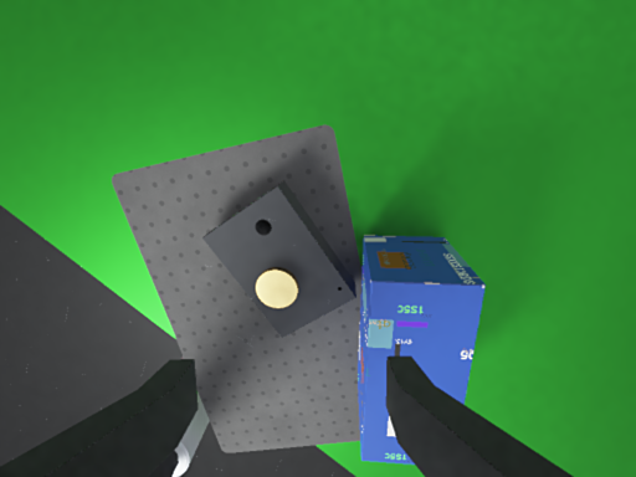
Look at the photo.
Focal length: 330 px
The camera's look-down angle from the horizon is 71 deg.
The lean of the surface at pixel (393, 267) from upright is 0 deg.
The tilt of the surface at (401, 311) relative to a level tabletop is 0 deg.
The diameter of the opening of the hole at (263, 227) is 0.6 in.
